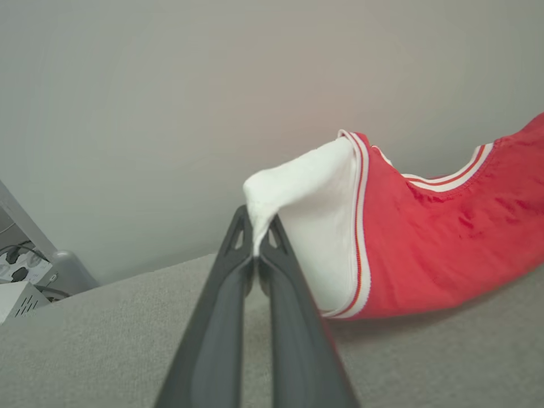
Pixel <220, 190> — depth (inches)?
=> 19.7 in
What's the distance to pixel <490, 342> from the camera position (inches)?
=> 8.2 in
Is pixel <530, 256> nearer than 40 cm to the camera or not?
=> Yes
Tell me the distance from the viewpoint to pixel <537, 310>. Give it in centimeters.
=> 22.4 cm
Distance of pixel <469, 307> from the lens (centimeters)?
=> 23.0 cm
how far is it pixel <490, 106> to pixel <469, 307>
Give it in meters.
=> 0.531 m
